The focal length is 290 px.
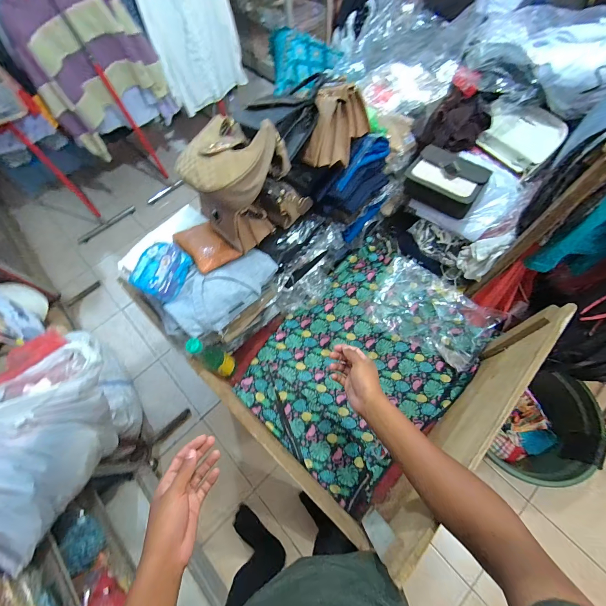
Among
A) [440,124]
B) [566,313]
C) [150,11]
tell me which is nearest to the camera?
[566,313]

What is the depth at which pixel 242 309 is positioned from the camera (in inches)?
28.59

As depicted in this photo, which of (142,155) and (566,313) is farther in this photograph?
(142,155)

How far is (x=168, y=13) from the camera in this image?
4.904 feet

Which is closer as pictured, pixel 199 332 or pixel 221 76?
pixel 199 332

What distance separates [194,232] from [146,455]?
108.9 cm

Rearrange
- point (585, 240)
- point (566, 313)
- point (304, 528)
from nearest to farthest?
point (566, 313), point (585, 240), point (304, 528)

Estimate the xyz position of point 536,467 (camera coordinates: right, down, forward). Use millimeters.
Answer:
(996, 700, 1248)

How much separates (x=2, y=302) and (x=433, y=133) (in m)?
1.597

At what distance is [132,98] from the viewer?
165.1 centimetres

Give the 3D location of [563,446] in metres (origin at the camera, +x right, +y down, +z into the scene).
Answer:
(1.063, 0.585, 1.198)

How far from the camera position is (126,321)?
1.610 meters

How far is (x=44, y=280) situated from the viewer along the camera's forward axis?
1.743 m

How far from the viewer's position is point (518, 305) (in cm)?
96.9

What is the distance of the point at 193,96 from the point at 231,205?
166.3cm

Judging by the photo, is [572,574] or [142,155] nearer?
[572,574]

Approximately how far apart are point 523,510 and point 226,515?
4.145 ft

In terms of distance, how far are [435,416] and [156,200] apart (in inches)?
86.28

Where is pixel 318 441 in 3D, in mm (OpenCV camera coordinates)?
(41, 368, 779)

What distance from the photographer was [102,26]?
1.348 meters

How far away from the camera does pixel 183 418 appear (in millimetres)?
1428

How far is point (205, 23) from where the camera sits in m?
1.616

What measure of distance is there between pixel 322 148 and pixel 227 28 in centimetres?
164.3
